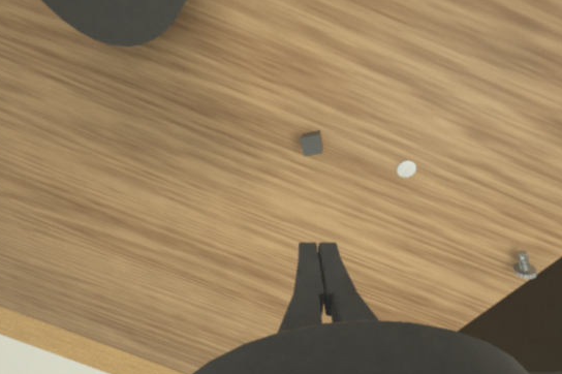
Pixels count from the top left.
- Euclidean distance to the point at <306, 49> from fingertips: 18.1 centimeters
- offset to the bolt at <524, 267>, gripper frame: Right: 24.5 centimeters, down: 11.2 centimeters, forward: 11.3 centimeters
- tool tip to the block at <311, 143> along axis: 13.9 centimeters
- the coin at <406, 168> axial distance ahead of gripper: 14.0 centimeters
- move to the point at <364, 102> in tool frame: Right: 5.5 centimeters, up: 5.6 centimeters, forward: 14.6 centimeters
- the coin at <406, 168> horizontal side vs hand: Right
